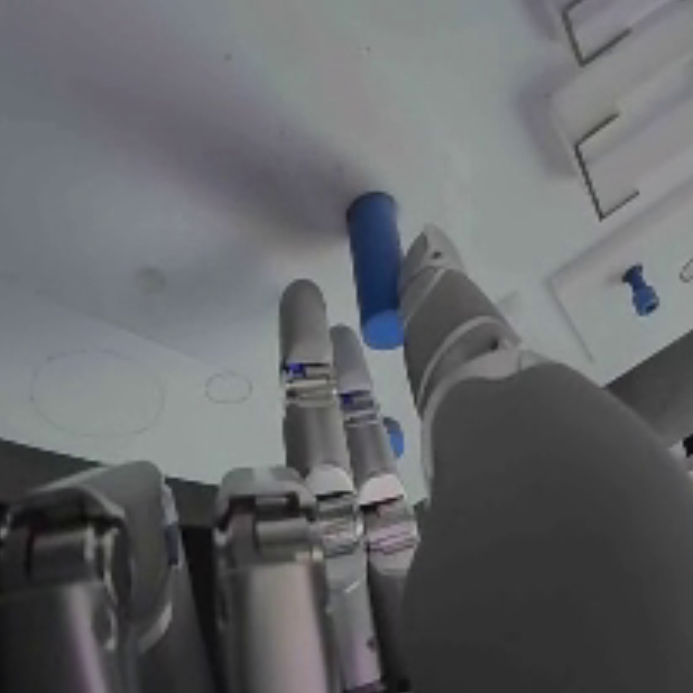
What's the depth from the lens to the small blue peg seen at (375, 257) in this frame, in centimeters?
about 13.2 cm
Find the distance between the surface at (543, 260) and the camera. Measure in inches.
about 7.7 in
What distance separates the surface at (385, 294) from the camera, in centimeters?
about 12.4 cm
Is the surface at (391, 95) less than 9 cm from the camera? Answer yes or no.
no
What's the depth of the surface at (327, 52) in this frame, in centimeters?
about 11.7 cm
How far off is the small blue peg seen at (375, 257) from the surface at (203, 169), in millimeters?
about 57 mm
